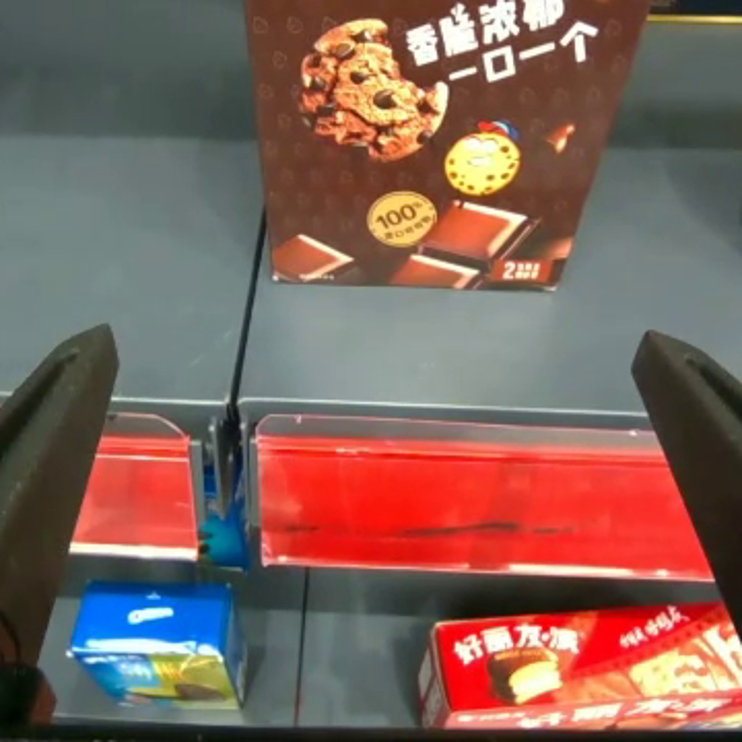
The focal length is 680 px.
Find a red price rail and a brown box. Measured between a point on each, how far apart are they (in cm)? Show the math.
Red price rail: pixel (388, 493), depth ≈ 19.2 cm
Brown box: pixel (440, 102), depth ≈ 17.4 cm
Offset across the image ≈ 10.5 cm
Depth offset = 19.2 - 17.4 = 1.8 cm
Distance = √(offset across the image² + depth offset²) = √(10.5² + 1.8²) = 10.7 cm
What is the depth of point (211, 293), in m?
0.216
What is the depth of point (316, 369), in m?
0.195
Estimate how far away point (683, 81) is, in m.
0.292
